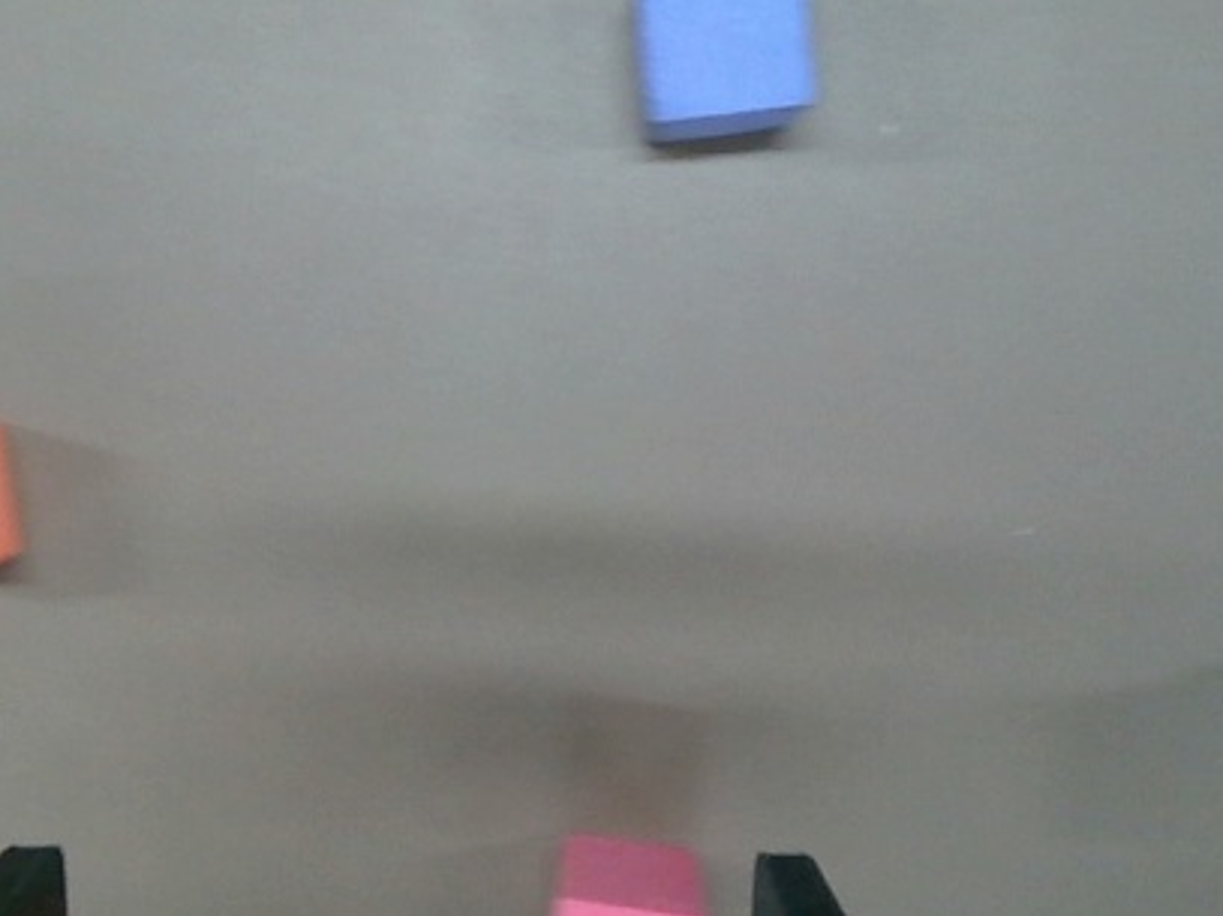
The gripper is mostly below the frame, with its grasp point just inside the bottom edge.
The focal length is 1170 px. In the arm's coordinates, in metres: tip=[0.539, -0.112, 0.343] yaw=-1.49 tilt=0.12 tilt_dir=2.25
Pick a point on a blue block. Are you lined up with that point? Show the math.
Blue block: pixel (722, 13)
Going straight down, the gripper lands at: (546, 454)
Offset right in the picture ≈ 0.068 m
Offset up in the picture ≈ 0.173 m
Picture right, in the arm's axes = (cos(yaw), sin(yaw)) = (cos(-1.49), sin(-1.49)) = (0.081, -0.997)
Picture up, in the arm's axes = (-sin(yaw), cos(yaw)) = (0.997, 0.081)
Move = offset right × picture right + offset up × picture up = 0.068 × (0.081, -0.997) + 0.173 × (0.997, 0.081) = (0.178, -0.054) m
New position = tip + move = (0.539, -0.112) + (0.178, -0.054) = (0.717, -0.166) m
Distance to move = √(0.178² + (-0.054)²) = 0.186 m
Lined up (within 0.02 m)? 0.186 ≥ 0.02, so no
